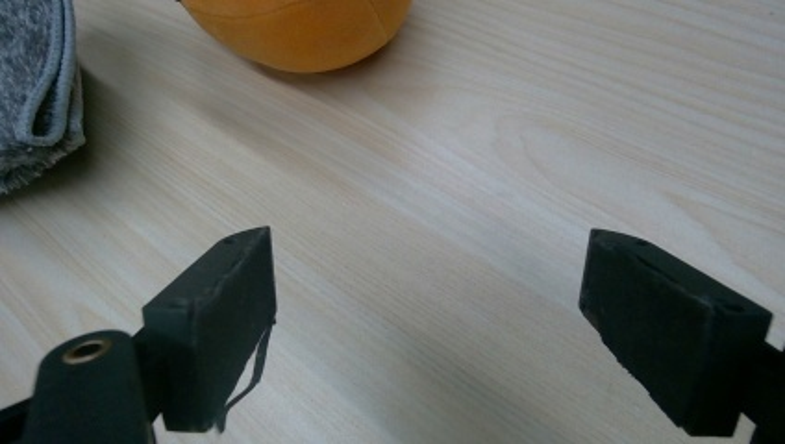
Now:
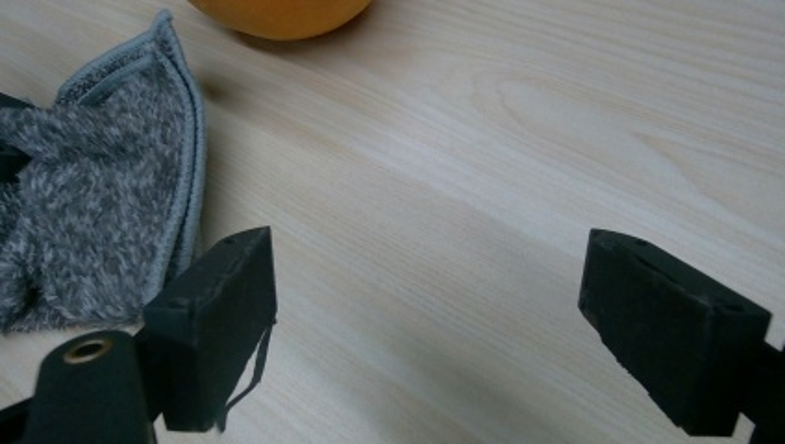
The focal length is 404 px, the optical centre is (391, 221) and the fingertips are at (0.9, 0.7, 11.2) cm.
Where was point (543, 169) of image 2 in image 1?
[567, 227]
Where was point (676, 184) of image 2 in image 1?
[709, 252]
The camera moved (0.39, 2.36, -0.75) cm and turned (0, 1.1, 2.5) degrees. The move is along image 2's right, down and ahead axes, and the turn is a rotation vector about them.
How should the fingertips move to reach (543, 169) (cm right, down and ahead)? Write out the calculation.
Match in image 1: (567, 227)
Lens distortion: small
Corrected for the turn = (567, 227) rotated by (0, -1.1, -2.5) degrees = (558, 219)
Disparity in y = 219 - 169 = 50 px
Pixels from centre = 219 - 221 = -2 px
Depth = (focal length × move down - pixels from centre × move ahead) / disparity = (404 × 2.36 - (-2) × (-0.75)) / 50 = (953.44 - 1.5) / 50 = 951.94 / 50 = 19.0 cm
Right of the camera = (x - centre x) × depth / focal length = (543 - 391) × 19.0 / 404 = 7.1 cm
Down from the camera = (y - centre y) × depth / focal length = (169 - 221) × 19.0 / 404 = -2.4 cm
From the fingertips = (right, down, depth) - fingertips = (7.1, -2.4, 19.0) - (0.9, 0.7, 11.2) = (6.2, -3.1, 7.8) cm
Is that point where the fingertips would close? no
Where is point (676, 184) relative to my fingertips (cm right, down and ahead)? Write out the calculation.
Match in image 1: (709, 252)
Lens distortion: small
Corrected for the turn = (709, 252) rotated by (0, -1.1, -2.5) degrees = (698, 238)
Disparity in y = 238 - 184 = 54 px
Pixels from centre = 238 - 221 = 17 px
Depth = (focal length × move down - pixels from centre × move ahead) / disparity = (404 × 2.36 - 17 × (-0.75)) / 54 = (953.44 - (-12.75)) / 54 = 966.19 / 54 = 17.9 cm
Right of the camera ≈ 12.8 cm
Down from the camera ≈ -1.7 cm
From the fingertips = (right, down, depth) - fingertips = (12.8, -1.7, 17.9) - (0.9, 0.7, 11.2) = (11.9, -2.4, 6.7) cm
Is that point where the fingertips would close? no
